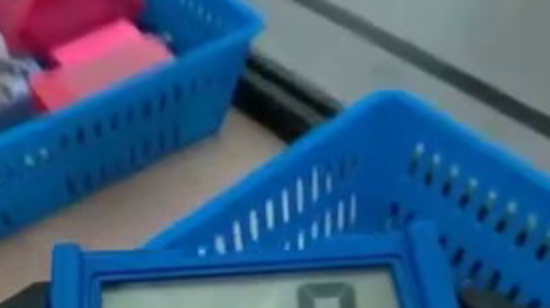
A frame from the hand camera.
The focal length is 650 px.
Estimate how far from the lens the surface at (519, 137) is. Answer in a sentence.

The estimated depth of the surface at (519, 137) from the camera is 1581 mm.

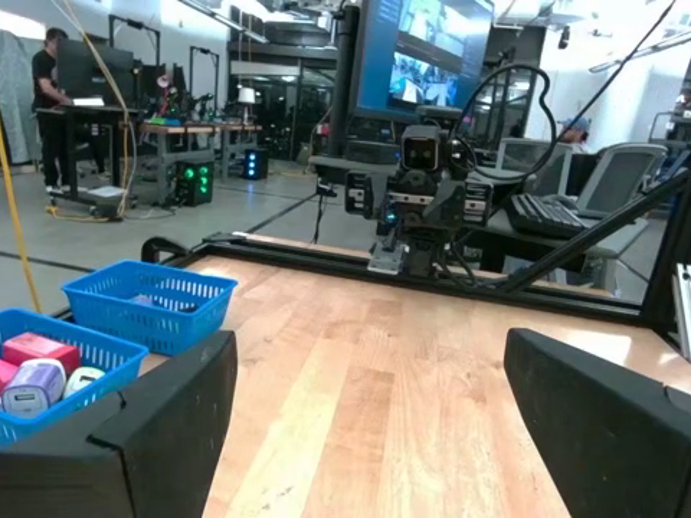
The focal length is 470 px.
Estimate how far from the lens the surface at (236, 87) is. Answer in a sentence.

The estimated depth of the surface at (236, 87) from the camera is 4824 mm.

